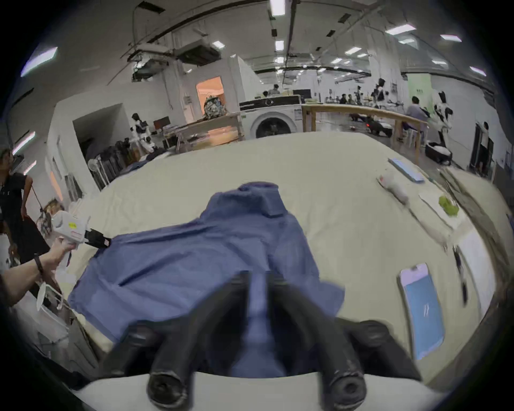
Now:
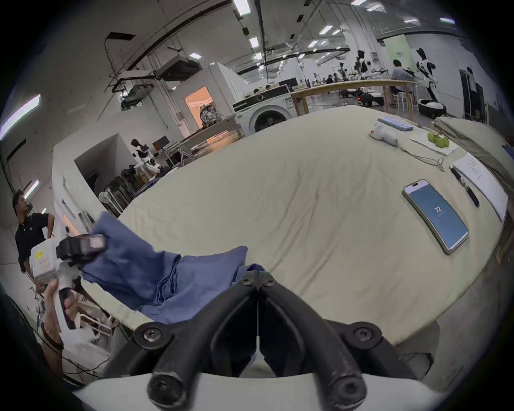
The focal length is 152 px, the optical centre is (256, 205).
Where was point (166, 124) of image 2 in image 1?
[172, 105]
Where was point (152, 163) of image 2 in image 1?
[148, 141]
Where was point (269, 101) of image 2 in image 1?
[278, 108]
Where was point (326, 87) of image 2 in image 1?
[338, 107]
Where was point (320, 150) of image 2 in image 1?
[318, 186]
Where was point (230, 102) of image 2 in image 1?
[239, 99]
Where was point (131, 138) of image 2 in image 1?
[133, 111]
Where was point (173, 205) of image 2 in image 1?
[146, 205]
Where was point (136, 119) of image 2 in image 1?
[143, 93]
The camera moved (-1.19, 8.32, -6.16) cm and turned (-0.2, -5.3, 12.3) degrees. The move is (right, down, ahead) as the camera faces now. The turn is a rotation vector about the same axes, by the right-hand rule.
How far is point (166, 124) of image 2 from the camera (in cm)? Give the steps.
Match in image 1: (172, 105)
Lens distortion: too large to triangulate
Estimated depth ≈ 506.5 cm
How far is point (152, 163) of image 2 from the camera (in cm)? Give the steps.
Match in image 1: (148, 141)
Lens distortion: too large to triangulate
Estimated depth ≈ 344.5 cm
